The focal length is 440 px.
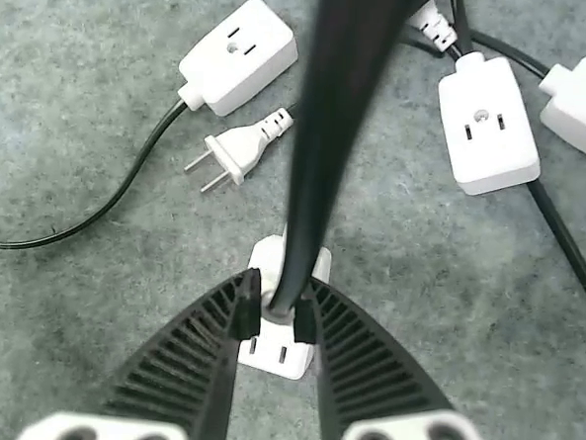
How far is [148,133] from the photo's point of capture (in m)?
0.218

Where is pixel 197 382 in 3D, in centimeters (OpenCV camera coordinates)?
(-1.9, 3.1, 8.8)

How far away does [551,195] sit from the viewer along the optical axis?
0.183 metres

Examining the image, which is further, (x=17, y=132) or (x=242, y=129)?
(x=17, y=132)

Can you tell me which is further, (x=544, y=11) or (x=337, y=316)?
(x=544, y=11)

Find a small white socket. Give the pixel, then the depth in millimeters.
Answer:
(280, 350), 174 millimeters

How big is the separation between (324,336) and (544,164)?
0.139 metres

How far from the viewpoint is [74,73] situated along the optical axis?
23.3 cm

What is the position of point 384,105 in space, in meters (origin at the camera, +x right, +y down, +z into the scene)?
(0.042, -0.053, 0.204)

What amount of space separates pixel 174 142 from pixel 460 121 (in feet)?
0.425

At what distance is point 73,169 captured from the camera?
0.220m

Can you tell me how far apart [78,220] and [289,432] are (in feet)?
0.443

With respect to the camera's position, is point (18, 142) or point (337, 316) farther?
point (18, 142)

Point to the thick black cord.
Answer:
(328, 106)

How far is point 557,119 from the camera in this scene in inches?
7.07

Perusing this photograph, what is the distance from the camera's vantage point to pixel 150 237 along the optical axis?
207mm

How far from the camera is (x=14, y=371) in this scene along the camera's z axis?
202 mm

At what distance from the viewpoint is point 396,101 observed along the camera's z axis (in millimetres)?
203

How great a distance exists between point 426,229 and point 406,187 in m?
0.020
